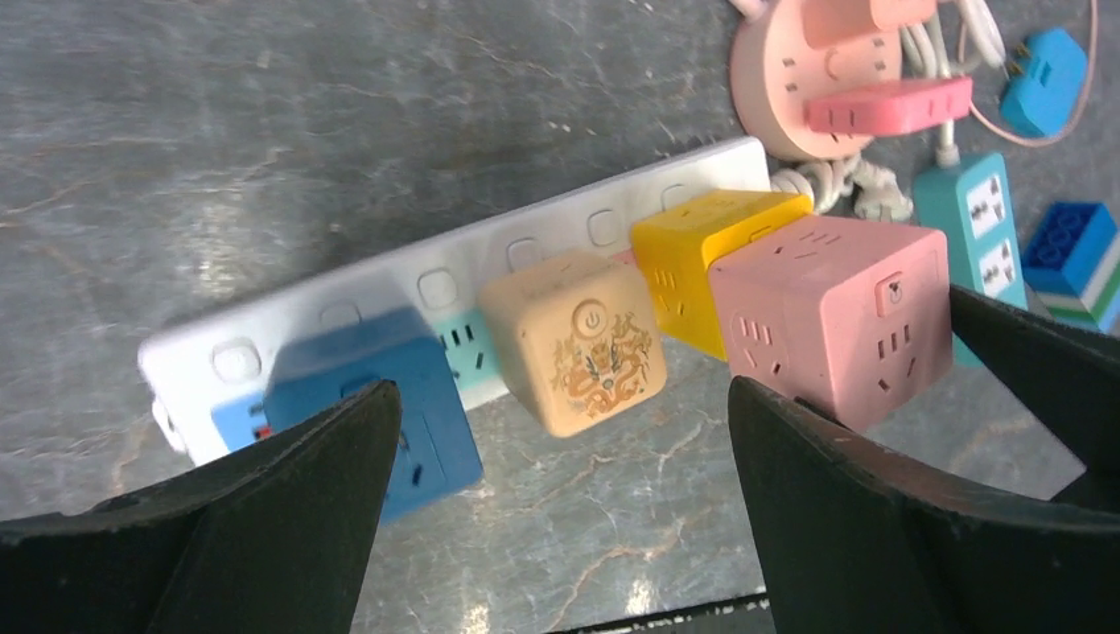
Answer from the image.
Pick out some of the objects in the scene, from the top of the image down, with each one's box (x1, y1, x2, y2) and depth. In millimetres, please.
blue block: [1000, 29, 1087, 137], 404 mm
white plastic tray: [139, 139, 769, 465], 216 mm
blue block: [914, 153, 1026, 366], 372 mm
white rope: [770, 155, 914, 222], 354 mm
yellow block: [631, 190, 812, 361], 239 mm
blue block: [1022, 202, 1117, 297], 437 mm
blue block: [263, 308, 482, 522], 198 mm
blue block: [211, 394, 271, 453], 219 mm

